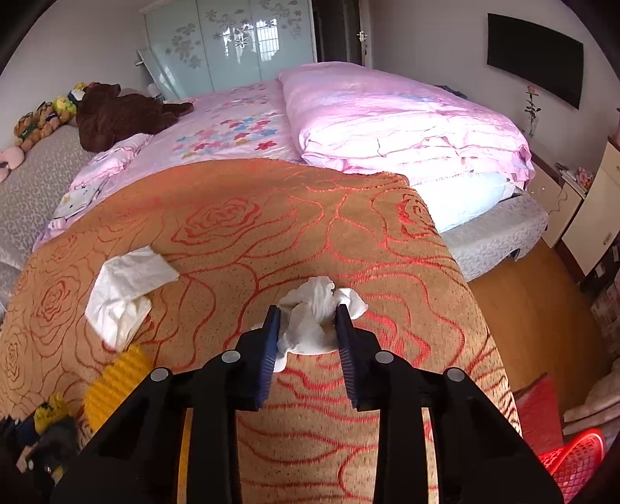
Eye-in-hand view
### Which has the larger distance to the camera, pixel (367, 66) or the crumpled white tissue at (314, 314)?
Probably pixel (367, 66).

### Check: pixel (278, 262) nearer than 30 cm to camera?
Yes.

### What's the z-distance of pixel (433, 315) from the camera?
Roughly 12.8 cm from the viewpoint.

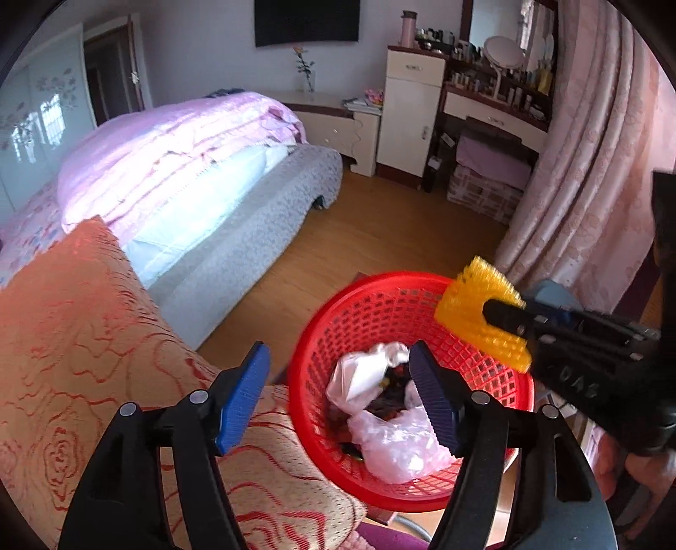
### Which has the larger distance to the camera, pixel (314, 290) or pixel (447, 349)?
Probably pixel (314, 290).

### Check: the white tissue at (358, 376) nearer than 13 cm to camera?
No.

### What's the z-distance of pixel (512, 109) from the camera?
Roughly 78.5 cm from the viewpoint.

